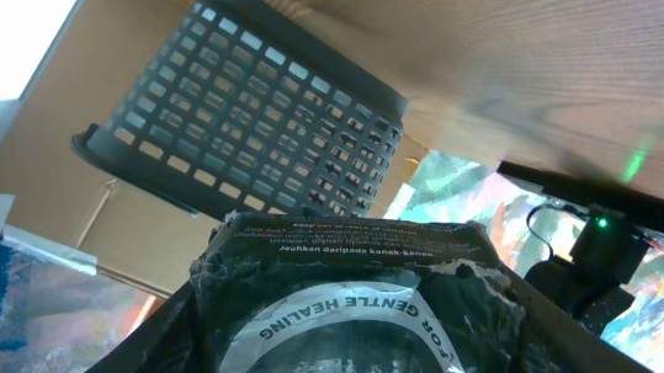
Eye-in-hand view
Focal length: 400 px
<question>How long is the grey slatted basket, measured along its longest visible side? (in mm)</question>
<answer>About 349mm.</answer>
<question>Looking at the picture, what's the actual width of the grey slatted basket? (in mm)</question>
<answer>About 237mm.</answer>
